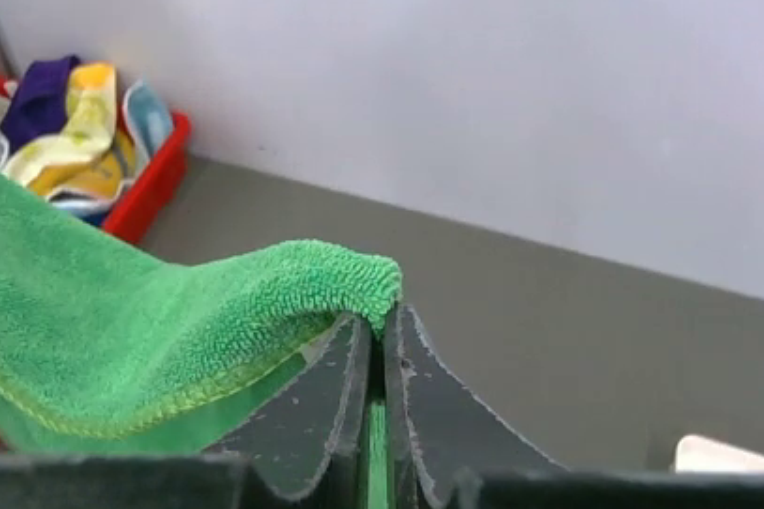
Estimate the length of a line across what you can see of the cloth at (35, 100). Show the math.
Real size ≈ 6.5 cm
Edge pixels: (15, 90), (67, 116)
Size in the image = √((67 − 15)² + (116 − 90)²) = 58 px
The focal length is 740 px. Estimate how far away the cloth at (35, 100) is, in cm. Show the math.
Depth = focal length × real size / size in the image = 740 × 6.5 / 58 = 82.9 cm
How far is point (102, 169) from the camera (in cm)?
82.6
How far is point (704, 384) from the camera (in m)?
0.703
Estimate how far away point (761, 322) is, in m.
0.757
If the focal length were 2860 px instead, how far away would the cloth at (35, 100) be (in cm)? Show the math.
Depth = focal length × real size / size in the image = 2860 × 6.5 / 58 = 320.5 cm
